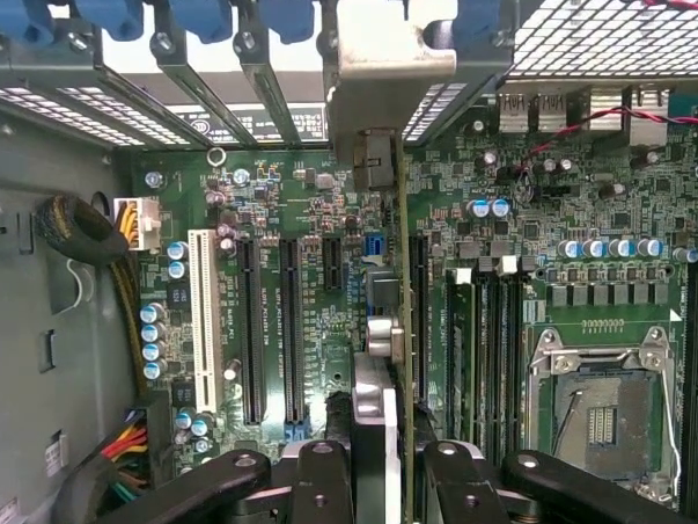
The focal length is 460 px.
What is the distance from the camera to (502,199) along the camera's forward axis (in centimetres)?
21.4

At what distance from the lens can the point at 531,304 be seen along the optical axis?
0.744 feet

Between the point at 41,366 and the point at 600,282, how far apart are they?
0.247 metres

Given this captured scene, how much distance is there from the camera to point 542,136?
0.723 ft

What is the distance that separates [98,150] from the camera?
201mm

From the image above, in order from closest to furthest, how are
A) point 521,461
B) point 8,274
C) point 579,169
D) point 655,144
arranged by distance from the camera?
point 521,461
point 8,274
point 655,144
point 579,169

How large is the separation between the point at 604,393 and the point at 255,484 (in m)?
0.203

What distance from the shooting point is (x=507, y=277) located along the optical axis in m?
0.212

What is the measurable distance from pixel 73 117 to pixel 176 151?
0.212 ft

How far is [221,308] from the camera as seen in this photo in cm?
22.2

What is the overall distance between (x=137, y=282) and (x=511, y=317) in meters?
0.182

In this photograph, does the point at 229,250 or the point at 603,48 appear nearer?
the point at 603,48

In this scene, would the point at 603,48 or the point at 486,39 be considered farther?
the point at 603,48

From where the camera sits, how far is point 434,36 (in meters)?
0.108

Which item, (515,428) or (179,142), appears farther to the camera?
(515,428)

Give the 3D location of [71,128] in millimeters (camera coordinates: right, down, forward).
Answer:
(-102, -49, 166)

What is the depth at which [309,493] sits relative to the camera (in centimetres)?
8.5

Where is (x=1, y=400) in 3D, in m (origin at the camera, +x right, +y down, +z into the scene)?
(-0.109, 0.044, 0.142)

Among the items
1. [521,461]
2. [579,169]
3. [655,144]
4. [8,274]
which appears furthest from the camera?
[579,169]

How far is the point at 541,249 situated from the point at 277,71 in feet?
0.530

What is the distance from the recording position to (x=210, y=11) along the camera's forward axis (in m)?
0.100

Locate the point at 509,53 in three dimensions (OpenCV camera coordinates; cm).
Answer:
(4.0, -5.2, 11.3)

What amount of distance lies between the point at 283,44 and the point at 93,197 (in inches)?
5.24
